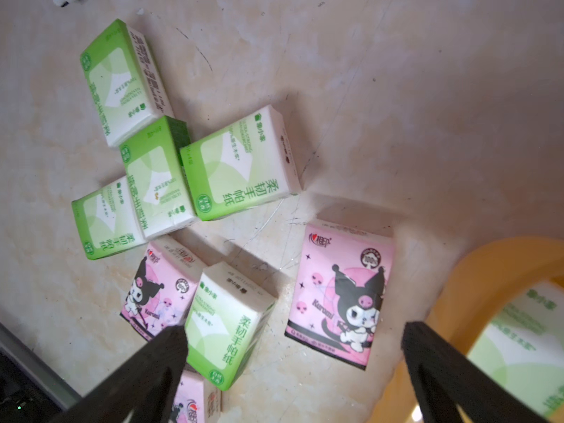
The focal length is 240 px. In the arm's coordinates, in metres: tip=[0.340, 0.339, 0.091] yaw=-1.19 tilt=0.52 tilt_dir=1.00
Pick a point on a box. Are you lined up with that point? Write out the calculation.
Box: at (239, 165)
Where the gripper would land: (317, 295)
Gap right in the picture ~ -0.051 m
Gap up in the picture ~ 0.074 m
Picture right, in the arm's axes = (cos(yaw), sin(yaw)) = (cos(-1.19), sin(-1.19)) = (0.372, -0.928)
Picture up, in the arm's axes = (-sin(yaw), cos(yaw)) = (0.928, 0.372)
Move = gap right * picture right + gap up * picture up = -0.051 * (0.372, -0.928) + 0.074 * (0.928, 0.372) = (0.050, 0.075) m
Target = tip + move = (0.340, 0.339) + (0.050, 0.075) = (0.390, 0.414) m
Distance to move = sqrt(0.050**2 + 0.075**2) = 0.090 m
Lined up (within 0.02 m)? 0.090 >= 0.02, so no
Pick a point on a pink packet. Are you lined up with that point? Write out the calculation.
Pink packet: at (347, 257)
Where the gripper would land: (317, 295)
Gap right in the picture ~ 0.018 m
Gap up in the picture ~ 0.023 m
Picture right, in the arm's axes = (cos(yaw), sin(yaw)) = (cos(-1.19), sin(-1.19)) = (0.372, -0.928)
Picture up, in the arm's axes = (-sin(yaw), cos(yaw)) = (0.928, 0.372)
Move = gap right * picture right + gap up * picture up = 0.018 * (0.372, -0.928) + 0.023 * (0.928, 0.372) = (0.028, -0.008) m
Target = tip + move = (0.340, 0.339) + (0.028, -0.008) = (0.368, 0.331) m
Distance to move = sqrt(0.028**2 + (-0.008)**2) = 0.029 m
Lined up (within 0.02 m)? 0.029 >= 0.02, so no
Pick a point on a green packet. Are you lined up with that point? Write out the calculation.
Green packet: at (110, 232)
Where the gripper would land: (317, 295)
Gap right in the picture ~ -0.175 m
Gap up in the picture ~ 0.027 m
Picture right, in the arm's axes = (cos(yaw), sin(yaw)) = (cos(-1.19), sin(-1.19)) = (0.372, -0.928)
Picture up, in the arm's axes = (-sin(yaw), cos(yaw)) = (0.928, 0.372)
Move = gap right * picture right + gap up * picture up = -0.175 * (0.372, -0.928) + 0.027 * (0.928, 0.372) = (-0.040, 0.172) m
Target = tip + move = (0.340, 0.339) + (-0.040, 0.172) = (0.300, 0.511) m
Distance to move = sqrt((-0.040)**2 + 0.172**2) = 0.177 m
Lined up (within 0.02 m)? 0.177 >= 0.02, so no
